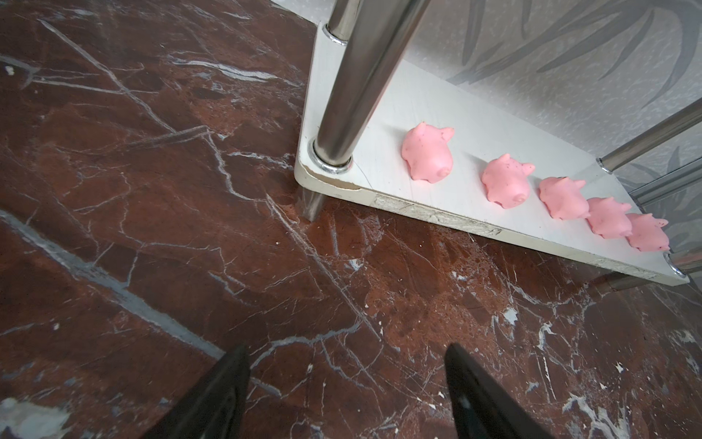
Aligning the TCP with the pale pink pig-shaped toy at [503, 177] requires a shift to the right.
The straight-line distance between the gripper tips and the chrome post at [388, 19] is 124mm.
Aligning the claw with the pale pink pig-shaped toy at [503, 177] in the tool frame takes 130mm right and 24mm up.
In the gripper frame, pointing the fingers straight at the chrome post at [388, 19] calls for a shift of 17mm right and 109mm up.
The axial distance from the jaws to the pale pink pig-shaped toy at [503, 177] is 135mm.
